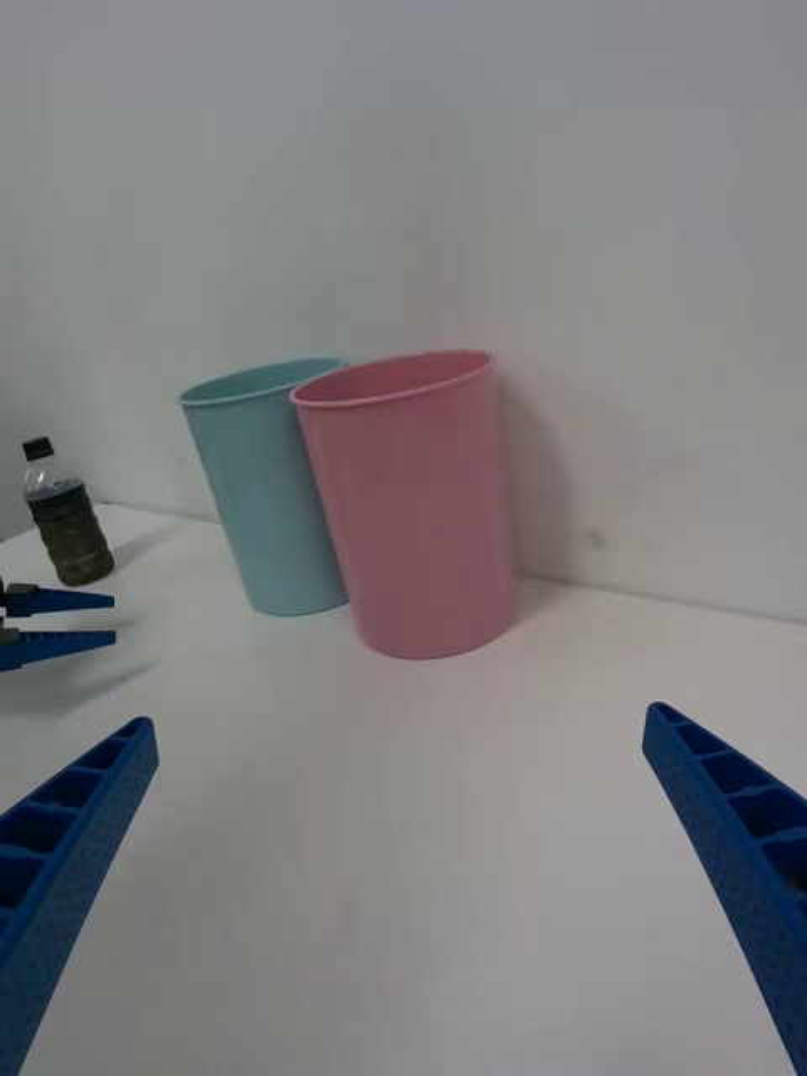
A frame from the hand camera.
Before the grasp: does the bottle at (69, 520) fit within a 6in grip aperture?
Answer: yes
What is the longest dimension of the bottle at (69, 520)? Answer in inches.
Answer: 7.3
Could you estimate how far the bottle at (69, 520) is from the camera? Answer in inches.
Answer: 31.4
